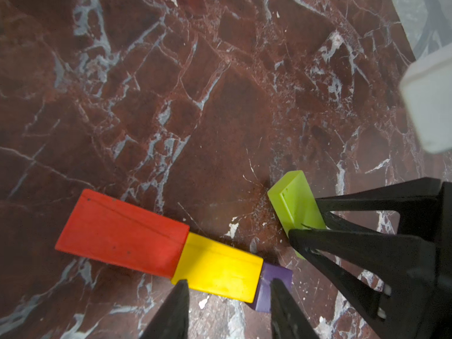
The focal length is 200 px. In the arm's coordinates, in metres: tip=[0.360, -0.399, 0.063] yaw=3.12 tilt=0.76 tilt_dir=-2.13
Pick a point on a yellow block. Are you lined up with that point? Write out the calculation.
Yellow block: pixel (220, 270)
Going straight down, the gripper lands at: (206, 271)
Offset right in the image ≈ 0.010 m
Offset up in the image ≈ -0.001 m
Image right, in the arm's axes = (cos(yaw), sin(yaw)) = (cos(3.12), sin(3.12)) = (-1.000, 0.022)
Image up, in the arm's axes = (-sin(yaw), cos(yaw)) = (-0.022, -1.000)
Move = offset right × image right + offset up × image up = 0.010 × (-1.000, 0.022) + (-0.001) × (-0.022, -1.000) = (-0.010, 0.001) m
Goal = tip + move = (0.360, -0.399) + (-0.010, 0.001) = (0.350, -0.398) m
Distance to move = √((-0.010)² + 0.001²) = 0.010 m
Lined up (within 0.02 m)? 0.010 < 0.02, so yes
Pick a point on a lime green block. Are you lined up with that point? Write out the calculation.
Lime green block: pixel (291, 196)
Going straight down, the gripper lands at: (206, 271)
Offset right in the image ≈ 0.061 m
Offset up in the image ≈ 0.045 m
Image right, in the arm's axes = (cos(yaw), sin(yaw)) = (cos(3.12), sin(3.12)) = (-1.000, 0.022)
Image up, in the arm's axes = (-sin(yaw), cos(yaw)) = (-0.022, -1.000)
Move = offset right × image right + offset up × image up = 0.061 × (-1.000, 0.022) + 0.045 × (-0.022, -1.000) = (-0.062, -0.044) m
Goal = tip + move = (0.360, -0.399) + (-0.062, -0.044) = (0.298, -0.443) m
Distance to move = √((-0.062)² + (-0.044)²) = 0.076 m
Lined up (within 0.02 m)? 0.076 ≥ 0.02, so no
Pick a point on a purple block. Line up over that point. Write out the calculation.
Purple block: pixel (271, 271)
Going straight down, the gripper lands at: (206, 271)
Offset right in the image ≈ 0.050 m
Offset up in the image ≈ -0.006 m
Image right, in the arm's axes = (cos(yaw), sin(yaw)) = (cos(3.12), sin(3.12)) = (-1.000, 0.022)
Image up, in the arm's axes = (-sin(yaw), cos(yaw)) = (-0.022, -1.000)
Move = offset right × image right + offset up × image up = 0.050 × (-1.000, 0.022) + (-0.006) × (-0.022, -1.000) = (-0.050, 0.007) m
Goal = tip + move = (0.360, -0.399) + (-0.050, 0.007) = (0.310, -0.392) m
Distance to move = √((-0.050)² + 0.007²) = 0.050 m
Lined up before the move (within 0.02 m)? 0.050 ≥ 0.02, so no
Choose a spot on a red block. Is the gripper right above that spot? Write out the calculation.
Red block: pixel (111, 232)
Going straight down, the gripper lands at: (206, 271)
Offset right in the image ≈ -0.054 m
Offset up in the image ≈ 0.025 m
Image right, in the arm's axes = (cos(yaw), sin(yaw)) = (cos(3.12), sin(3.12)) = (-1.000, 0.022)
Image up, in the arm's axes = (-sin(yaw), cos(yaw)) = (-0.022, -1.000)
Move = offset right × image right + offset up × image up = -0.054 × (-1.000, 0.022) + 0.025 × (-0.022, -1.000) = (0.053, -0.026) m
Goal = tip + move = (0.360, -0.399) + (0.053, -0.026) = (0.413, -0.425) m
Distance to move = √(0.053² + (-0.026)²) = 0.059 m
Lined up (within 0.02 m)? 0.059 ≥ 0.02, so no
